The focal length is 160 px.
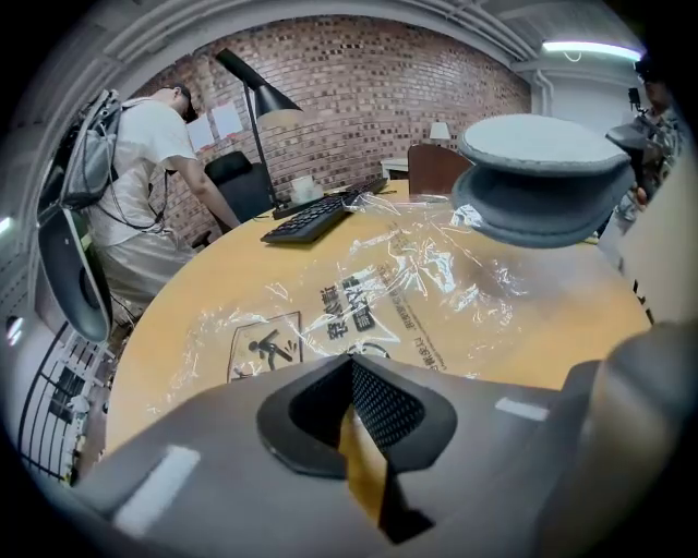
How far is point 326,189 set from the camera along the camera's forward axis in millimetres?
1465

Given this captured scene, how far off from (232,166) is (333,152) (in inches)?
33.77

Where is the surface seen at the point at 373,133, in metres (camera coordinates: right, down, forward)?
(0.244, -1.348, 1.252)

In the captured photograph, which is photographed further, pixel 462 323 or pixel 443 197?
pixel 443 197

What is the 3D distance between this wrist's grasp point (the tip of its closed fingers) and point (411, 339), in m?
0.04

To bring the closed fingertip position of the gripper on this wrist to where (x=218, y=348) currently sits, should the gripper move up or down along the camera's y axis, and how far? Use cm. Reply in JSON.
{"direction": "down", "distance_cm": 2.2}

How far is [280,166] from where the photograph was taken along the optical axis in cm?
122.9

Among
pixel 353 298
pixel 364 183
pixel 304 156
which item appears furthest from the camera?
pixel 304 156

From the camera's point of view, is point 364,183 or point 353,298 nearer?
point 353,298

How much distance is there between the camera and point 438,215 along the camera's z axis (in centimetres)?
25.8

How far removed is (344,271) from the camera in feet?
0.64

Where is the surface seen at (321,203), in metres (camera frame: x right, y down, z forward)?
(-0.065, -0.179, 0.380)

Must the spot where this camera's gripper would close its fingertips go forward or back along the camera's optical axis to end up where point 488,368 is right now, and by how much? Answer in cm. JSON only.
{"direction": "back", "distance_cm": 2.8}

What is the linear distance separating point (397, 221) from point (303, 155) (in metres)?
1.45

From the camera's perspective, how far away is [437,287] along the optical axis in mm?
145

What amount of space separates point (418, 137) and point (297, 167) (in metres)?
1.29

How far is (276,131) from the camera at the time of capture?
1.04m

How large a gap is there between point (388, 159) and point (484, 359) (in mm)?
1852

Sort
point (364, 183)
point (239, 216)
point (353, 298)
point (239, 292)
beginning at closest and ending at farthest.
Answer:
1. point (353, 298)
2. point (239, 292)
3. point (364, 183)
4. point (239, 216)

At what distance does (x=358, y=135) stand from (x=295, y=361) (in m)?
1.77

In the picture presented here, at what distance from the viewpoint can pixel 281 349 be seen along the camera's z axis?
0.13 m

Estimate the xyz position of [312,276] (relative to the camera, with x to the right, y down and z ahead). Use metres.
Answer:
(-0.043, 0.000, 0.199)

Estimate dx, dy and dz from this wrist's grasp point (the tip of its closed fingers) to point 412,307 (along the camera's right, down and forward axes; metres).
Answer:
(0.048, -0.026, 0.025)

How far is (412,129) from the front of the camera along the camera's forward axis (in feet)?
4.22

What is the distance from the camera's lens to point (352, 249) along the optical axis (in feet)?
0.75

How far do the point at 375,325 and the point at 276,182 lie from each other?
1610 millimetres

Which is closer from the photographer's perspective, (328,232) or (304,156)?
(328,232)
